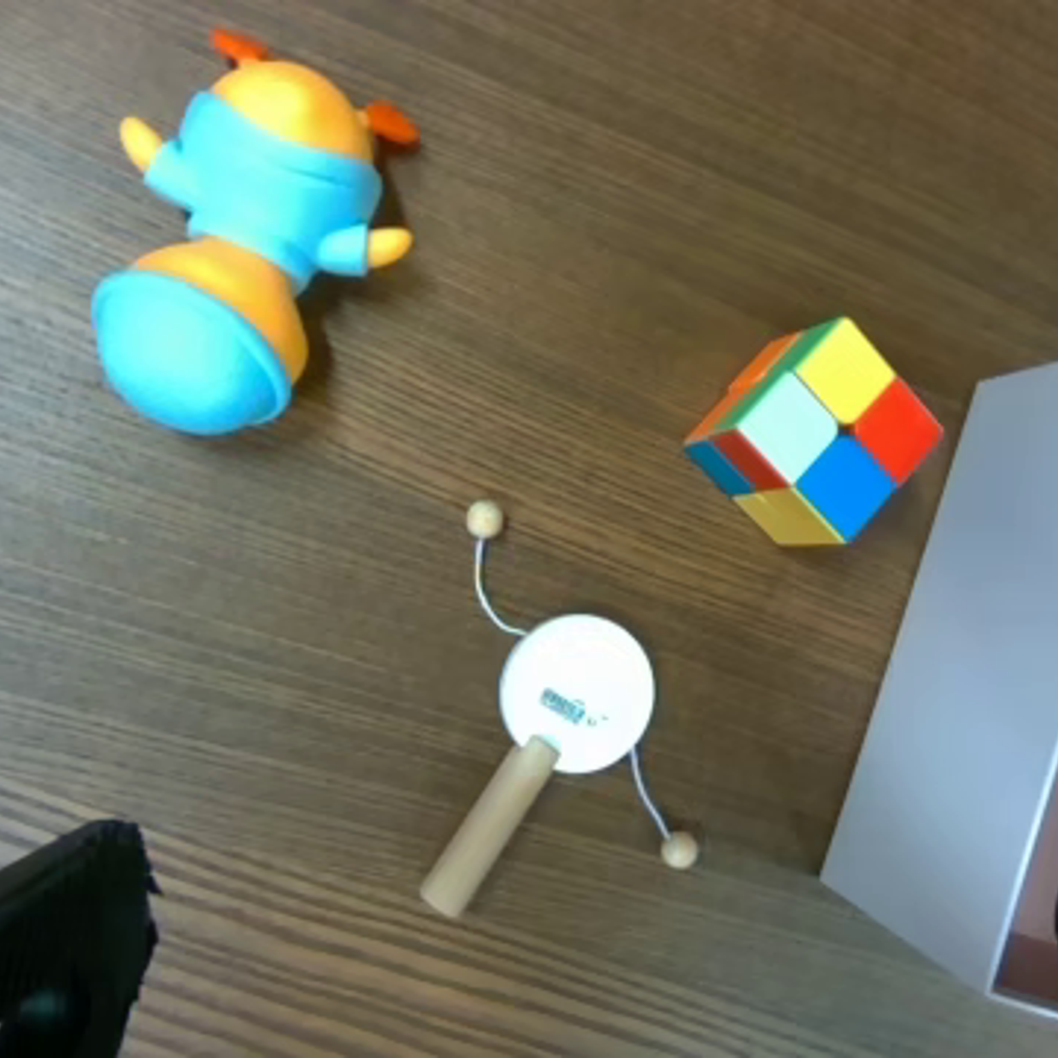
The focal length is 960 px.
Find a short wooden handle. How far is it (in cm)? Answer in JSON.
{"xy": [506, 797], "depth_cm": 29.2}
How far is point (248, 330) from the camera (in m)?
0.243
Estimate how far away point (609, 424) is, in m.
0.317
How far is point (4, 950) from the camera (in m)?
0.073
